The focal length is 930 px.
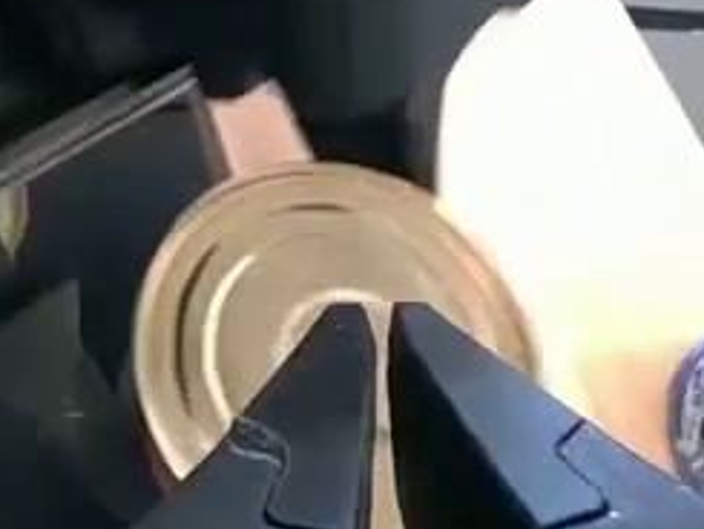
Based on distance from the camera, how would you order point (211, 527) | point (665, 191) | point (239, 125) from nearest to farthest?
1. point (211, 527)
2. point (239, 125)
3. point (665, 191)

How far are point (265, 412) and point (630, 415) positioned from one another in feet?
0.78

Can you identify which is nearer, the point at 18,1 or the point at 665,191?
the point at 18,1

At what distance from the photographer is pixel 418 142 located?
218 millimetres

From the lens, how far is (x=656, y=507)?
6.4 centimetres

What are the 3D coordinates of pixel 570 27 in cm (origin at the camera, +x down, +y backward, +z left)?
(-9.7, -37.8, -8.9)

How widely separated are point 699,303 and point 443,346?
261 millimetres

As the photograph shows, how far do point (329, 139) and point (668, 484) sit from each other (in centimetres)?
16.4

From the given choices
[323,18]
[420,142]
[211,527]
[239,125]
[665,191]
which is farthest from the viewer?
[665,191]

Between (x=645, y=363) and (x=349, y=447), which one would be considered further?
(x=645, y=363)

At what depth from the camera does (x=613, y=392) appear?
29.4cm

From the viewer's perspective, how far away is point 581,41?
14.81 inches

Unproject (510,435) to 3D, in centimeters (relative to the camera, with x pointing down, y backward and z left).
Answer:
(1.3, -7.4, -1.2)

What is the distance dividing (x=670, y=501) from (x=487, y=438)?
0.01m

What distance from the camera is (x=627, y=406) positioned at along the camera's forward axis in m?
0.29

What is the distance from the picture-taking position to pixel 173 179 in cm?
43.8

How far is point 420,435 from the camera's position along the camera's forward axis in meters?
0.09

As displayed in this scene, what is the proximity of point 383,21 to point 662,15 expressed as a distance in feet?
7.58

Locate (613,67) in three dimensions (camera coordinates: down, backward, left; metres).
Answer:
(-0.080, -0.377, -0.105)

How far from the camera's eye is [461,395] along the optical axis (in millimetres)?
81

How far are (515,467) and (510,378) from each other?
17 mm

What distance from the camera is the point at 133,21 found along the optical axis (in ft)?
0.49

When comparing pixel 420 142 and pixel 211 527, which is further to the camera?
pixel 420 142
